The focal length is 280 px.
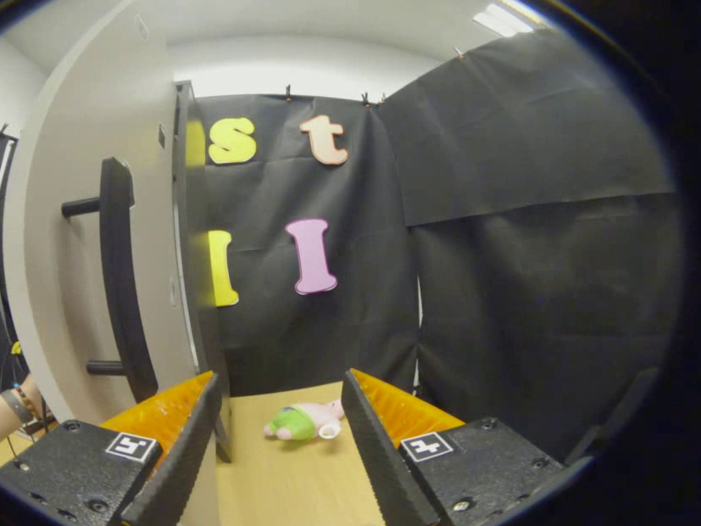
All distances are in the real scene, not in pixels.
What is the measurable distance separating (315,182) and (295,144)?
0.711ft

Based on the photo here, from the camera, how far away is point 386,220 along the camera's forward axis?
1.252 metres

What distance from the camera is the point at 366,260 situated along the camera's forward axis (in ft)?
3.973

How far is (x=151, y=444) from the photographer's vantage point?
5.0 cm

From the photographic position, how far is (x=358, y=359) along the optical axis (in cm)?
120.7

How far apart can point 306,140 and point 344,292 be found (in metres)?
0.776

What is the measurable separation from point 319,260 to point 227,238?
38.3 centimetres

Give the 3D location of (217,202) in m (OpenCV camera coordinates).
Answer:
(-0.498, -0.272, 0.929)

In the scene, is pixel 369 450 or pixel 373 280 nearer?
pixel 369 450

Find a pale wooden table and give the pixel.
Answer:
(286,484)

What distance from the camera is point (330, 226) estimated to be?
1.119 metres

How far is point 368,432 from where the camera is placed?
0.097m

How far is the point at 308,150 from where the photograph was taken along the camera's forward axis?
3.579 feet

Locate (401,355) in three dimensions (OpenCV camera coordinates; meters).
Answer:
(0.280, 0.516, 1.300)

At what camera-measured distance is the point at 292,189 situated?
1.061 m

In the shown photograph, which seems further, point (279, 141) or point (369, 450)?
point (279, 141)

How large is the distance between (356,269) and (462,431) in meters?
1.115

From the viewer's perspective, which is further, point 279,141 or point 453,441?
point 279,141
